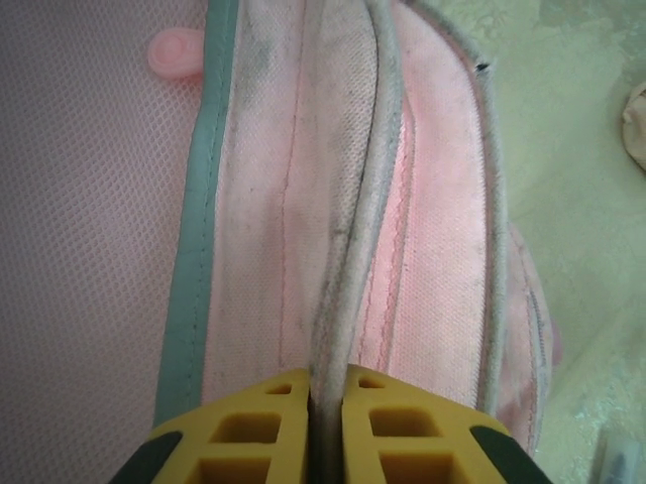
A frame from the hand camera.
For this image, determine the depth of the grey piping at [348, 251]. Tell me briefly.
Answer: Looking through the camera, the grey piping at [348, 251] is about 3.1 inches away.
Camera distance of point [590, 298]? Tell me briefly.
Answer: In this image, the depth of point [590, 298] is roughly 10.2 inches.
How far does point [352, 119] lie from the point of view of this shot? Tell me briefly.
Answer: Point [352, 119] sits 3.4 inches from the camera.
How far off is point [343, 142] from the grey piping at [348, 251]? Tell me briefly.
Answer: Going straight from the grey piping at [348, 251] to point [343, 142] covers 1.0 inches.
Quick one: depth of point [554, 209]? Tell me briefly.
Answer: Relative to the camera, point [554, 209] sits at a depth of 10.7 inches.
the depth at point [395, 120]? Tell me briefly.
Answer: In camera coordinates, point [395, 120] has a depth of 3.4 inches.
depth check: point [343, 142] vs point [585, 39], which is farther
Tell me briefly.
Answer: When point [343, 142] and point [585, 39] are compared by camera distance, the farther is point [585, 39].
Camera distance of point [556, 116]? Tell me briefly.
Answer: Point [556, 116] lies at roughly 11.5 inches from the camera.
